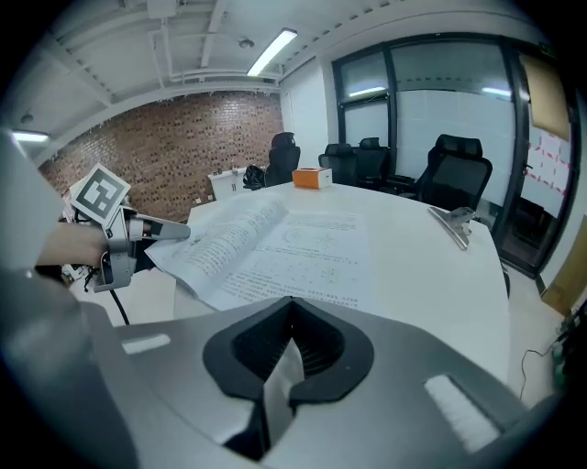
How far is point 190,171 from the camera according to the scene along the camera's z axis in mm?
2100

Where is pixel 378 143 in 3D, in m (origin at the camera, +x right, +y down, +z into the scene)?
(1.156, -1.172, 1.537)

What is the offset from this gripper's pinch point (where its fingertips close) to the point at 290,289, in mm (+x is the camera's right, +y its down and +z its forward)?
(3, 13, 37)

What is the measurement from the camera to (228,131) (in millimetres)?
2210

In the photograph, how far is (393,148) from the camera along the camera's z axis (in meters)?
1.511

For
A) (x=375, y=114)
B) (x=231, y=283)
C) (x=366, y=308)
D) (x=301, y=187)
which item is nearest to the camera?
(x=366, y=308)

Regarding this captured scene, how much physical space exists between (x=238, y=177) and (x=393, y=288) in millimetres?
2591

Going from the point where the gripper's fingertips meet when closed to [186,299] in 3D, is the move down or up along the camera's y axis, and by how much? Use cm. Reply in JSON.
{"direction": "down", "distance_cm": 3.3}

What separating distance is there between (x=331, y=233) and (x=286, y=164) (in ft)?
4.317

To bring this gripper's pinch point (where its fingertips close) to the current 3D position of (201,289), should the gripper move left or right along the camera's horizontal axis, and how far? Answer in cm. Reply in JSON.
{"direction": "left", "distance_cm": 10.4}

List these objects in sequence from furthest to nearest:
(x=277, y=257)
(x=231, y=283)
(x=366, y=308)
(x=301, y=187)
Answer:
(x=301, y=187) > (x=277, y=257) > (x=231, y=283) > (x=366, y=308)

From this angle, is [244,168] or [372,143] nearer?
[372,143]

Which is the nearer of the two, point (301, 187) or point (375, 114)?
point (301, 187)

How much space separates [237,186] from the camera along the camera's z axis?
232.1 centimetres

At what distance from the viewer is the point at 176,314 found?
0.367 ft

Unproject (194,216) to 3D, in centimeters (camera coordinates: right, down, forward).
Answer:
(-32.6, -4.0, 39.8)

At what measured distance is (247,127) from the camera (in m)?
2.374

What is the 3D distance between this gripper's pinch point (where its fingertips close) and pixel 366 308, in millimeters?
81

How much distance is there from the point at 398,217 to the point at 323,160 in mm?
1596

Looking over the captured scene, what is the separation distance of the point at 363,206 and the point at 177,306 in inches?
16.03

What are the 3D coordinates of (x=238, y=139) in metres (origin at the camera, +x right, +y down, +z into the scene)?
(-1.117, -1.789, 2.374)

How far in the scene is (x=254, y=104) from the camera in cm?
224.2

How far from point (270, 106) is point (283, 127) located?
571 millimetres

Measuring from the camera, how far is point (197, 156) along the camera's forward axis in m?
2.071

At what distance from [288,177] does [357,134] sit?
1540mm

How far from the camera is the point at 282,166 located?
1333 mm

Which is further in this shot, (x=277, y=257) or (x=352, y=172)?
(x=352, y=172)
